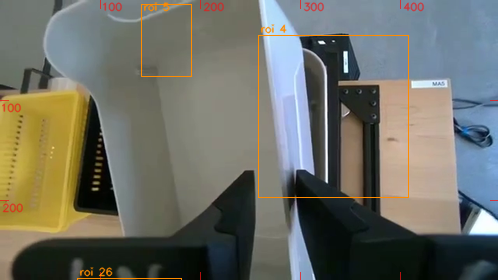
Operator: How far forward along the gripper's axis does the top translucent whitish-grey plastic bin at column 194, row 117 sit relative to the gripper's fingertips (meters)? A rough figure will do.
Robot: 0.10 m.
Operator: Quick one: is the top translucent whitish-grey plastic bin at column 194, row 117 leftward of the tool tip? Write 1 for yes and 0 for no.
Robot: 1
